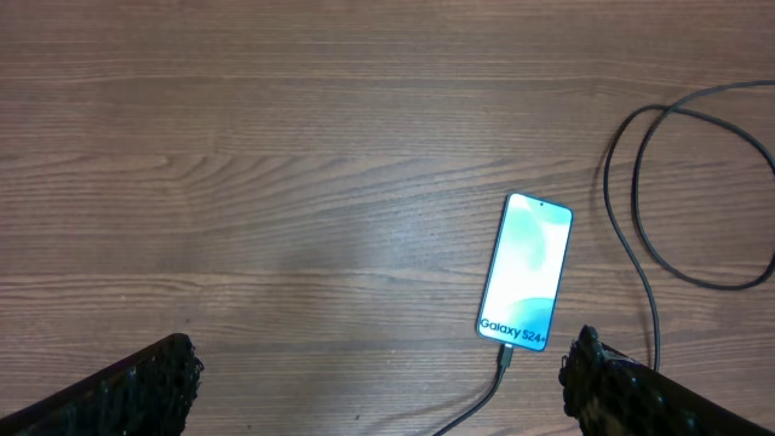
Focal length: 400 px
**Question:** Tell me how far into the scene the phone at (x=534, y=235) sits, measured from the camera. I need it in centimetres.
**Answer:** 42.3

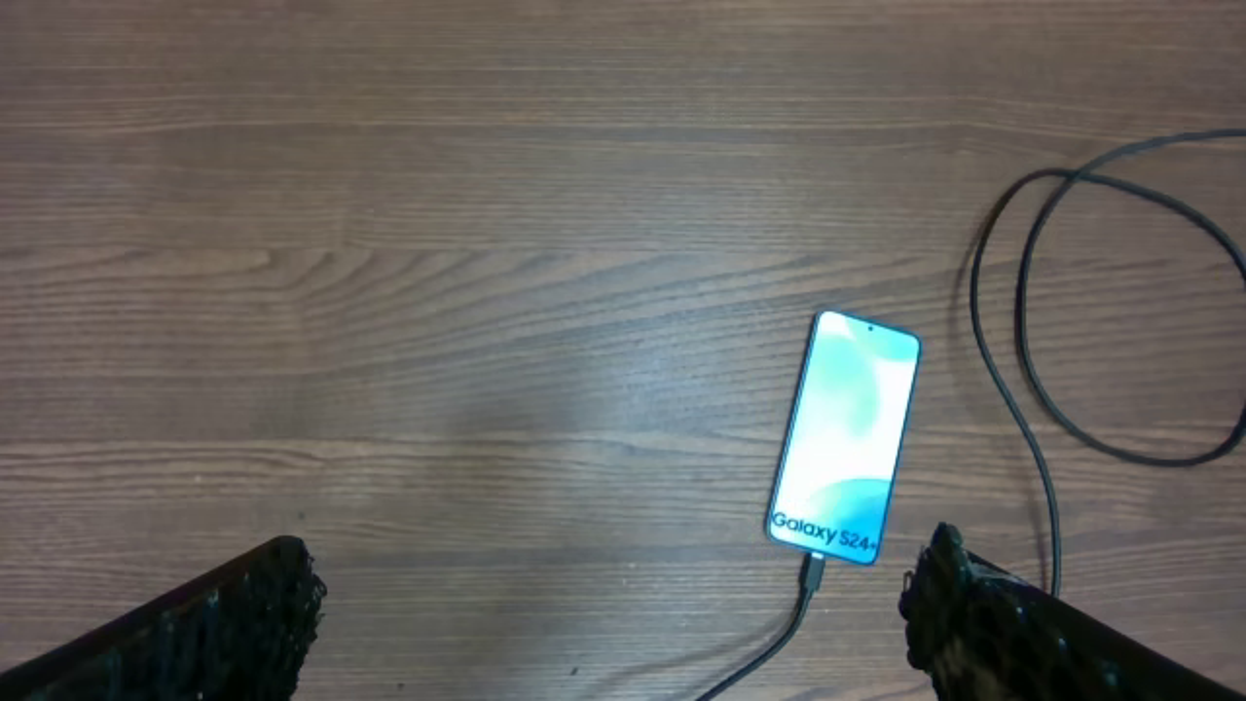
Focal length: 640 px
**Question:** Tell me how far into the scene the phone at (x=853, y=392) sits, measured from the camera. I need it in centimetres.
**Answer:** 42.2

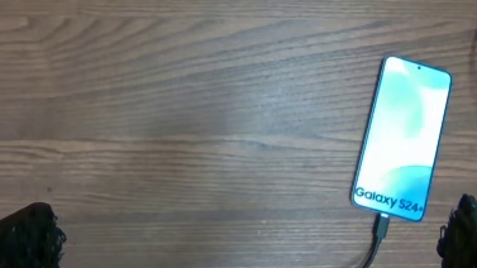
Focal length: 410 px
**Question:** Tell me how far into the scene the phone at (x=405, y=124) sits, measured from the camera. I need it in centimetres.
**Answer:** 41.9

